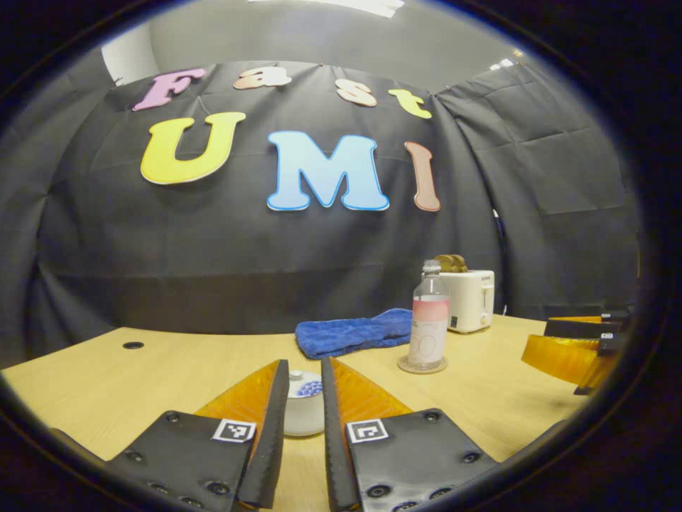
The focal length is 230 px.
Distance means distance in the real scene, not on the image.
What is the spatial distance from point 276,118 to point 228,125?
17.5 centimetres

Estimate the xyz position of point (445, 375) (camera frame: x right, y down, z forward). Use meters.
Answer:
(0.184, 0.219, 0.304)

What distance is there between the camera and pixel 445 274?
1.930 ft

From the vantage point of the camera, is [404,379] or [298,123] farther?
[298,123]

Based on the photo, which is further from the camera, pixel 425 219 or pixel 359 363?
pixel 425 219

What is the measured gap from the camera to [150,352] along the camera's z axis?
0.322 metres

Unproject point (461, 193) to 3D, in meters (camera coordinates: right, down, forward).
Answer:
(0.514, -0.292, 0.828)

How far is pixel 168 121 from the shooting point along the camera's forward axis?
514 mm

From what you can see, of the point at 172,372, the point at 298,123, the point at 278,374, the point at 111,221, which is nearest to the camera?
the point at 278,374

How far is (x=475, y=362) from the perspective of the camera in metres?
0.324

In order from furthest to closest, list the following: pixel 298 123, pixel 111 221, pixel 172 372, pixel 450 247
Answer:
pixel 450 247 → pixel 298 123 → pixel 111 221 → pixel 172 372

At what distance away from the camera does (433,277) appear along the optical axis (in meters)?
0.358

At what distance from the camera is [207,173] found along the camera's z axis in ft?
1.788

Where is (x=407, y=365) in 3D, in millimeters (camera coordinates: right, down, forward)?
(129, 221, 357)

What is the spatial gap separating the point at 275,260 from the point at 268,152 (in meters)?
0.395

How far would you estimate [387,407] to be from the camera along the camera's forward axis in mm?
75

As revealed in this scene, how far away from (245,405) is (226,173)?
27.24 inches

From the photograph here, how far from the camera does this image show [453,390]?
0.246 metres

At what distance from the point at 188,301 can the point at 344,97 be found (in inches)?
41.51

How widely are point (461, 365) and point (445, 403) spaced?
0.446ft

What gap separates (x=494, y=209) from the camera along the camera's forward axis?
0.864 metres

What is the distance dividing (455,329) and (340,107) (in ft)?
3.165

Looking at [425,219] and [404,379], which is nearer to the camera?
[404,379]
